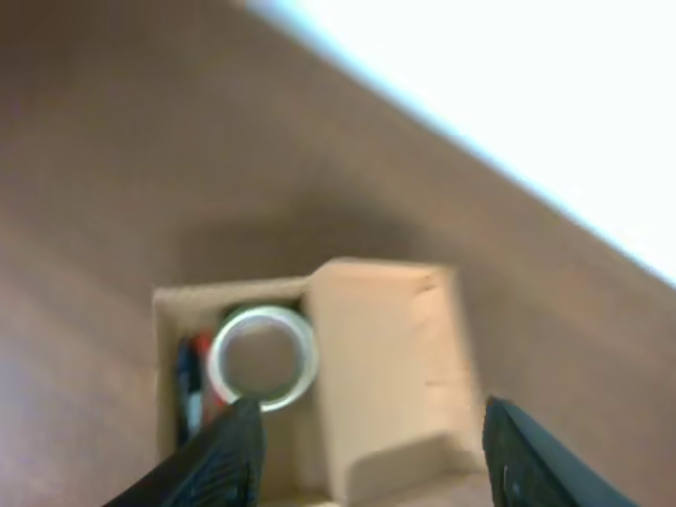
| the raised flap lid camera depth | 43.3 centimeters. |
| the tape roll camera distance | 48.4 centimeters. |
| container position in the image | (x=166, y=369) |
